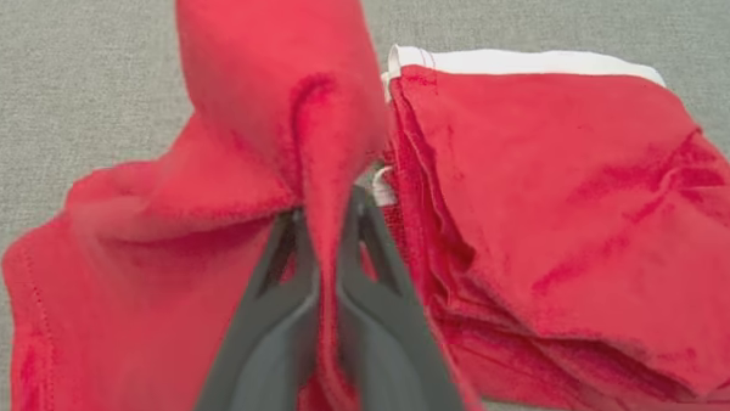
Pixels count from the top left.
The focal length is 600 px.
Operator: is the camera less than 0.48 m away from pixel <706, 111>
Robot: yes
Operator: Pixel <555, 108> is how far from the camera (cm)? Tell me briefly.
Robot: Measured from the camera, pixel <555, 108> is 28.0 cm away.
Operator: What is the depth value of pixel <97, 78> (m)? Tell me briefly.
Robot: The distance from the camera to pixel <97, 78> is 0.316 m.
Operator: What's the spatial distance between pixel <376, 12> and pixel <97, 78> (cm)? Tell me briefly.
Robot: The estimated distance from pixel <97, 78> to pixel <376, 12> is 16.6 cm.
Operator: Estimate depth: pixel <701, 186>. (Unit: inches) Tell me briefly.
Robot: The camera sees pixel <701, 186> at a depth of 10.9 in.
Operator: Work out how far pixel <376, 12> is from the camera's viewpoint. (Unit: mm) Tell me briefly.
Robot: Looking through the camera, pixel <376, 12> is about 348 mm away.
